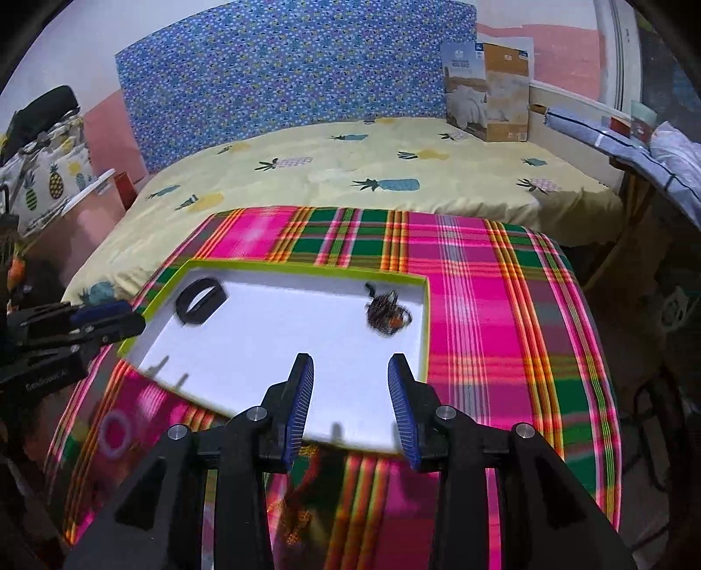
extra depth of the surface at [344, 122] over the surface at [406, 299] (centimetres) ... 93.8
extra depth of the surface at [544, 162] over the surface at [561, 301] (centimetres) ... 58.6
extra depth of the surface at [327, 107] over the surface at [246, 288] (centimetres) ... 84.0
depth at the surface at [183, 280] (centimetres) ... 28.3
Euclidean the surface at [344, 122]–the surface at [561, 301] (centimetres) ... 133.5
